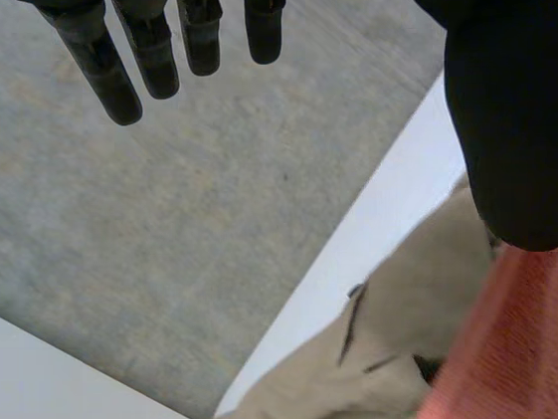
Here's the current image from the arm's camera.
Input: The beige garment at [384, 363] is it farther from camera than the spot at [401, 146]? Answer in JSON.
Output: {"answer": false}
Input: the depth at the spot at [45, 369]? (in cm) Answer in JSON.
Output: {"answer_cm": 48}
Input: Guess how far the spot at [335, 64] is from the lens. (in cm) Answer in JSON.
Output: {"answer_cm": 53}
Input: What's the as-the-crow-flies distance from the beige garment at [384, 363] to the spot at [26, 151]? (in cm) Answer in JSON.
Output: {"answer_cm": 50}
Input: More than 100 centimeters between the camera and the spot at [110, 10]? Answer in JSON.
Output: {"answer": false}
